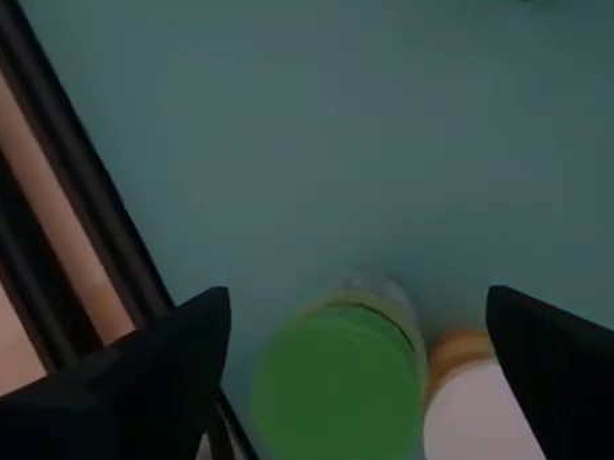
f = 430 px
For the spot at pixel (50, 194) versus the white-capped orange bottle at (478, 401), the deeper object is the spot at pixel (50, 194).
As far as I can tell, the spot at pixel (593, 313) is 18.0 centimetres from the camera.
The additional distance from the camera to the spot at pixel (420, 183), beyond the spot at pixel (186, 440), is 11.2 centimetres.
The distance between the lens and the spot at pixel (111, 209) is 21.6 centimetres.
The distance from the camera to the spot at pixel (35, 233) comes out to 22.4 centimetres.
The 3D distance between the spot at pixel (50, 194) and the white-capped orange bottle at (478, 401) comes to 22.0 centimetres.
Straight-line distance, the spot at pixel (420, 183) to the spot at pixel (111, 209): 14.9 centimetres.
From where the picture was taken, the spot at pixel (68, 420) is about 5.1 centimetres away.
